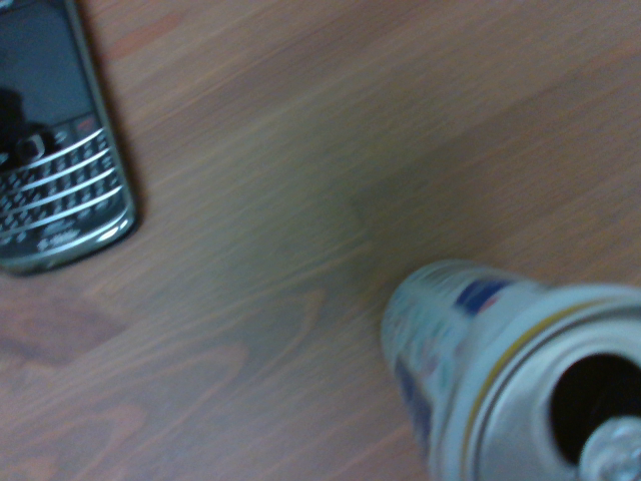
Prompt: Depth estimate for the keyboard phone @ (55, 150), please. (in centimeters)
Response: 23.3

Prompt: Depth estimate for pixel (16, 365), please. (in centimeters)
Response: 24.7

Prompt: What's the distance to pixel (566, 266) from the camera position, in centimeters?
Response: 24.8

Prompt: Depth of pixel (340, 172) from the viewer, in centimeters?
Response: 24.6

